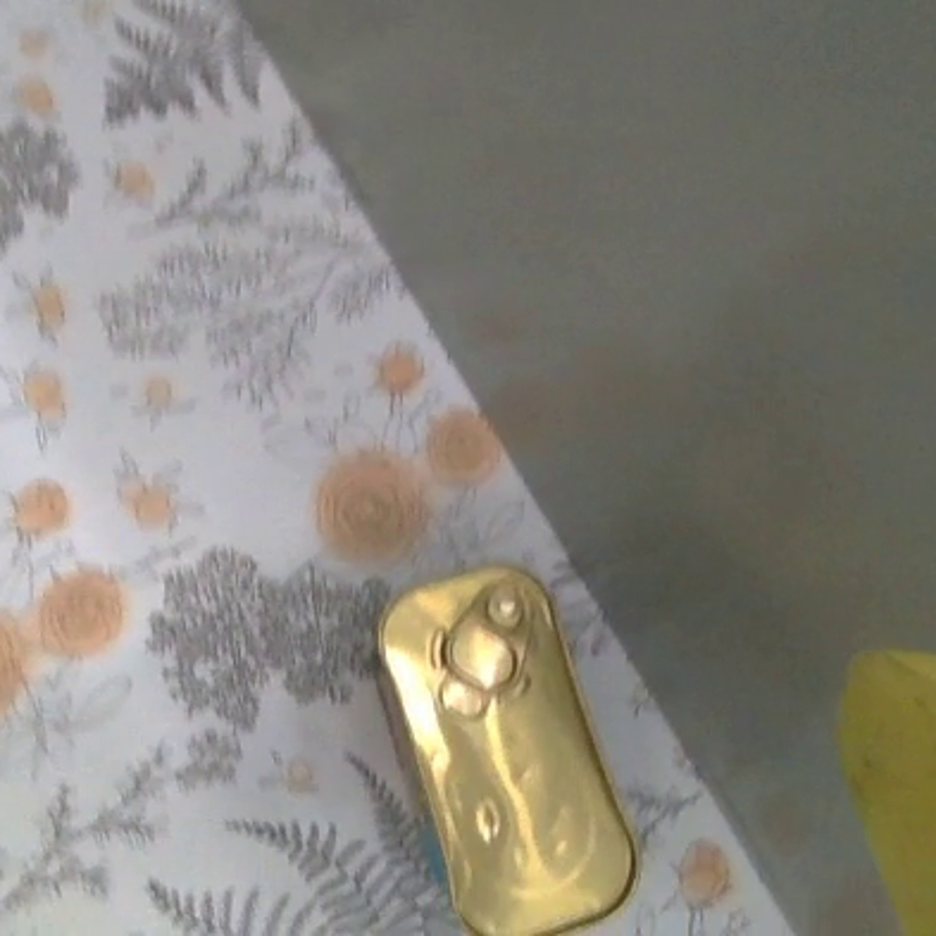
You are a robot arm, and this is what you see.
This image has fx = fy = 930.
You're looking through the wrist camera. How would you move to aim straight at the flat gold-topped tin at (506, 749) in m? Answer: Right: 0.041 m and down: 0.141 m.
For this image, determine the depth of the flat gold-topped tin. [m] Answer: ~0.264 m.
